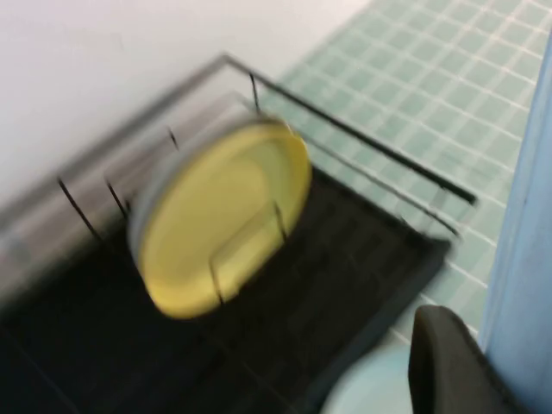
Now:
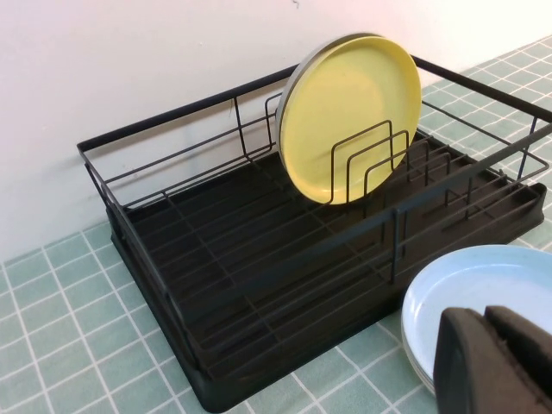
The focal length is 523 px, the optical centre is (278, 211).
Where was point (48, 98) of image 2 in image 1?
out of view
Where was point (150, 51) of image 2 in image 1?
out of view
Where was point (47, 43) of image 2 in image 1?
out of view
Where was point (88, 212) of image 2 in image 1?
out of view
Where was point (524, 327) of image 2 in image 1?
on the gripper
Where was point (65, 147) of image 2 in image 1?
out of view
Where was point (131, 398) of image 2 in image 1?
out of view
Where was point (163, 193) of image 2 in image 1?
out of view
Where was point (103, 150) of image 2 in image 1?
out of view
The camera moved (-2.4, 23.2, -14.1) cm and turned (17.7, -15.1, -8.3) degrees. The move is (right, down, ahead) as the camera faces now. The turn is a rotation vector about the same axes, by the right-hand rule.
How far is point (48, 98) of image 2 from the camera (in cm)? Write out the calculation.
Same point in image 1: out of view, so can't triangulate
Depth ≈ 55.6 cm
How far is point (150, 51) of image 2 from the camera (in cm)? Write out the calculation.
Same point in image 1: out of view, so can't triangulate
Depth ≈ 58.6 cm
